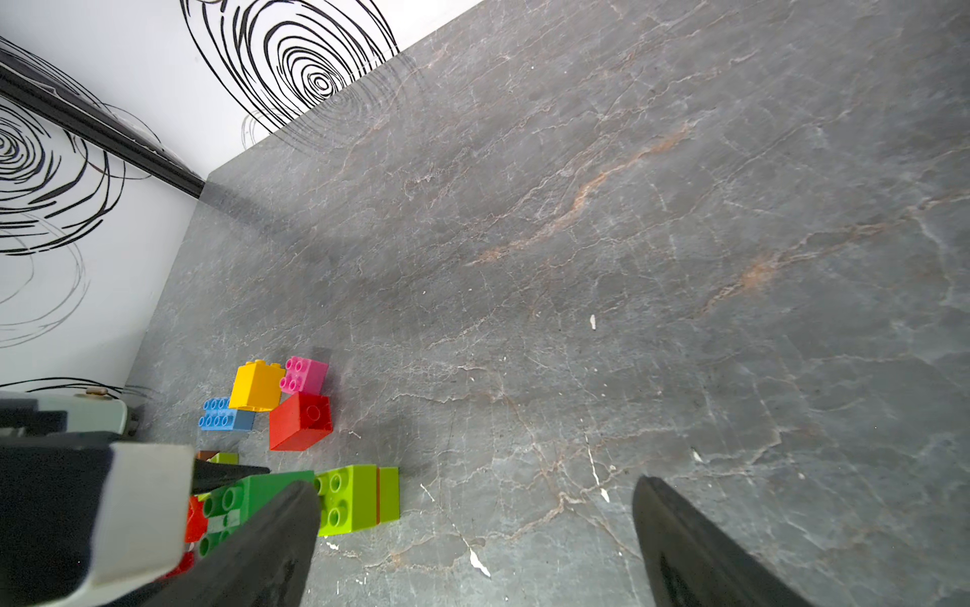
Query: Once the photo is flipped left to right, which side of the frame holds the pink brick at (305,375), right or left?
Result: Right.
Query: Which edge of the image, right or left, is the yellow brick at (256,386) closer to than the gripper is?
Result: Left.
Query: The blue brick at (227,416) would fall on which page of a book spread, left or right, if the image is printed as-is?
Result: Left.
